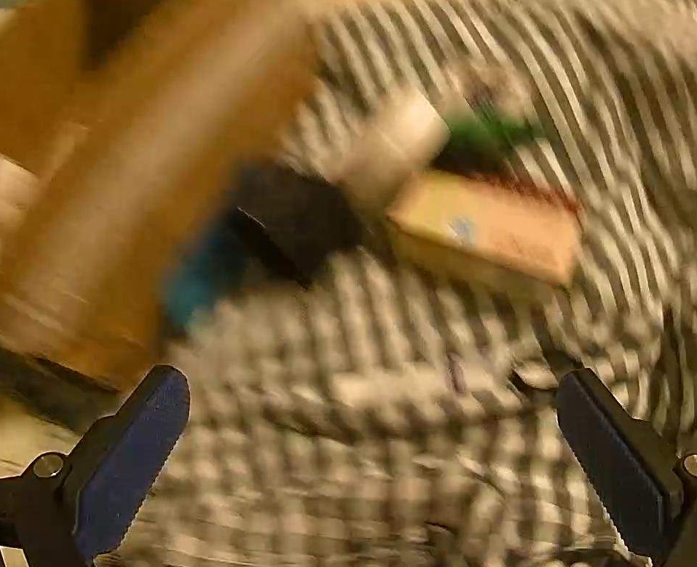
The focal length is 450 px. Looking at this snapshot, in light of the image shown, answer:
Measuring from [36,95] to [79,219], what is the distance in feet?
0.813

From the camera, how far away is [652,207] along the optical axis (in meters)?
0.264

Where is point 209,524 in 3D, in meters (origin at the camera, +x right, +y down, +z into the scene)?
(-0.072, 0.125, 0.200)

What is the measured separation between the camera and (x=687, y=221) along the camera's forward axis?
0.246 m

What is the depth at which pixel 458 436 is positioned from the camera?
207 mm

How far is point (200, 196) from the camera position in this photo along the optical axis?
0.746ft

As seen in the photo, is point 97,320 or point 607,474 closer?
point 607,474

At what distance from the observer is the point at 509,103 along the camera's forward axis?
295 millimetres

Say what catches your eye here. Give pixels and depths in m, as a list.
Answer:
- white cylinder (397, 141): 0.233 m
- flat carton (487, 231): 0.239 m
- checked sheet (644, 151): 0.274 m

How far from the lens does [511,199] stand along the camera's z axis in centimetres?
25.1

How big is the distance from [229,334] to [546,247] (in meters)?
0.187

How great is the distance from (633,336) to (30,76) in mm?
477

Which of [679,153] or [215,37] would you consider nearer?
[215,37]

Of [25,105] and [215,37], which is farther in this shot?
[25,105]

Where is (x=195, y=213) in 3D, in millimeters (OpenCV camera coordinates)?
(-82, -36, 229)

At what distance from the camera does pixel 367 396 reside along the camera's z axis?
22.3cm

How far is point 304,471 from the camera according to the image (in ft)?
0.715

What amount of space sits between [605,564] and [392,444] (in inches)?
4.82
